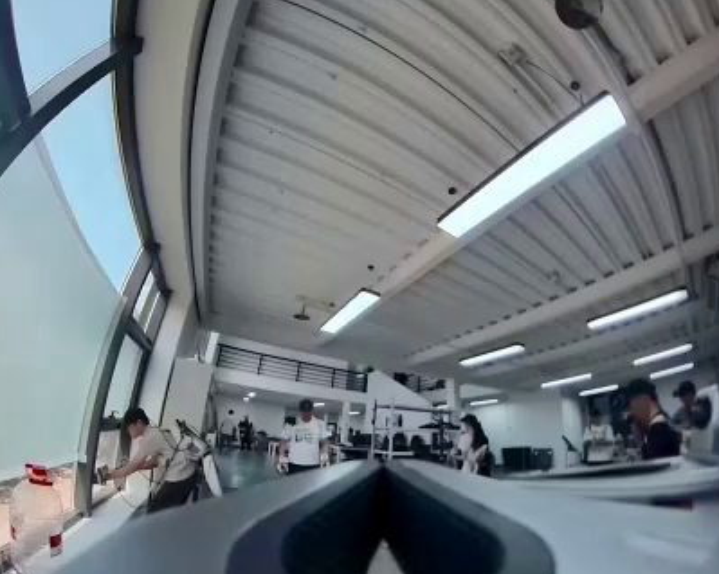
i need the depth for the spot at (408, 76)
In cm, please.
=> 122.3
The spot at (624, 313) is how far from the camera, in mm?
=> 2254
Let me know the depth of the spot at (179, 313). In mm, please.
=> 2723
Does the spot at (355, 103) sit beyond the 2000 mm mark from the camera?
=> no
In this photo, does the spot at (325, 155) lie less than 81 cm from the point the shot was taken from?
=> no
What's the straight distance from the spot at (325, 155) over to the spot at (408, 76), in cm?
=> 69.0
